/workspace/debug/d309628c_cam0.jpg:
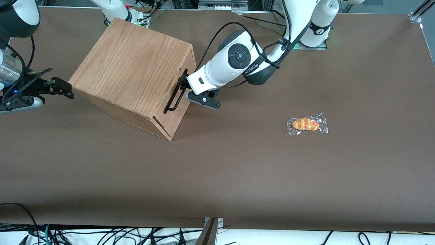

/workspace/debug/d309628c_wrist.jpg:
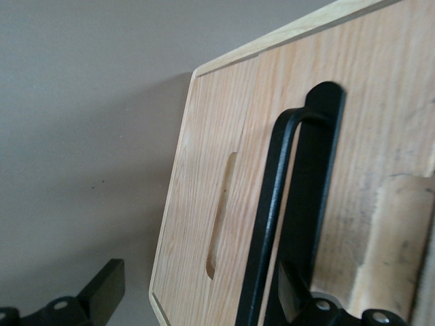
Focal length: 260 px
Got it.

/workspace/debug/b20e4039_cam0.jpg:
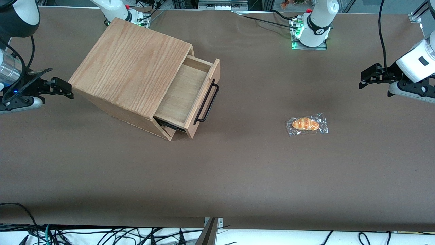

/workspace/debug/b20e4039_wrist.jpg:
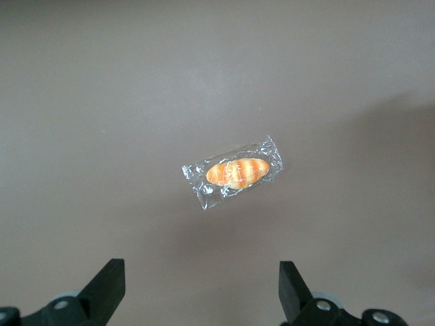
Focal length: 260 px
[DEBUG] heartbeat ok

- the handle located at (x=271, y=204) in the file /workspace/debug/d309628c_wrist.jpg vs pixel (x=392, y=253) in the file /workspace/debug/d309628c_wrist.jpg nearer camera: Pixel (x=392, y=253) in the file /workspace/debug/d309628c_wrist.jpg
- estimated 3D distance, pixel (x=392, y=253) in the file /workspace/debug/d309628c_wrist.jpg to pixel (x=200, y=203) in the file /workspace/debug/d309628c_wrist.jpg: 199mm
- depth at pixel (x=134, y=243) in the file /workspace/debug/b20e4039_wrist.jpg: 578mm
